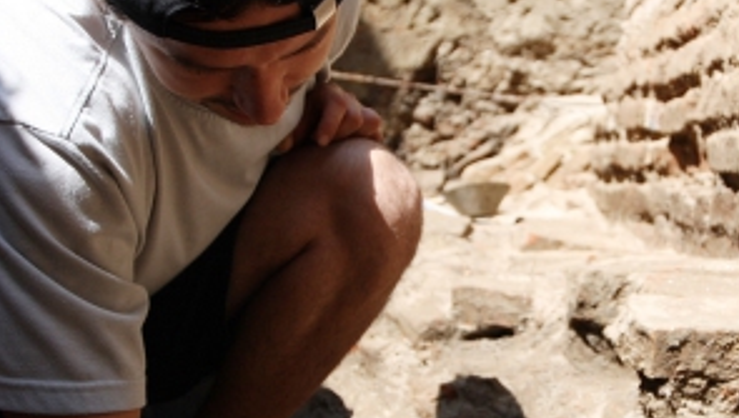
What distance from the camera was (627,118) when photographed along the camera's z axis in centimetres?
412

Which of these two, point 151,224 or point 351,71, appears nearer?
point 151,224

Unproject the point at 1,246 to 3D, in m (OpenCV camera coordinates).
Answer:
(-0.41, 0.04, 1.37)

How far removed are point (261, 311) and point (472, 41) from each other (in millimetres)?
4666

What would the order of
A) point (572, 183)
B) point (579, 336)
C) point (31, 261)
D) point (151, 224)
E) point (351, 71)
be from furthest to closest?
point (351, 71)
point (572, 183)
point (579, 336)
point (151, 224)
point (31, 261)

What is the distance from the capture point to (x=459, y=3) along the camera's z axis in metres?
6.48

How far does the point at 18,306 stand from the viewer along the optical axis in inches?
54.0

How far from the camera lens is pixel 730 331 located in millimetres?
2108

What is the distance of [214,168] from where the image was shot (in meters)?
1.77

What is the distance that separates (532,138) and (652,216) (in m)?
2.53

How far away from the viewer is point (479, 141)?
20.9ft

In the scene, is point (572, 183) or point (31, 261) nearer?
point (31, 261)

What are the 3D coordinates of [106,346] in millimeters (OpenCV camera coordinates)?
(-298, 160, 1388)

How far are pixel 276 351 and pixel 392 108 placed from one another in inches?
177

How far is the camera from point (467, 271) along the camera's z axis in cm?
347

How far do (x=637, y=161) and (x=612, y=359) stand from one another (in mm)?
1511

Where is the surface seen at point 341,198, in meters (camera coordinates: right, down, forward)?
(-0.04, -0.02, 2.00)

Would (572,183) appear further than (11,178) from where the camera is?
Yes

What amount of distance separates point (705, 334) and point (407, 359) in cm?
112

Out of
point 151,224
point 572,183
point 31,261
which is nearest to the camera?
point 31,261

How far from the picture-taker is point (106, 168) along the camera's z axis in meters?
1.48

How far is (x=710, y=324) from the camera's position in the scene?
215 centimetres

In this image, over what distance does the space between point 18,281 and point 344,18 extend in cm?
80
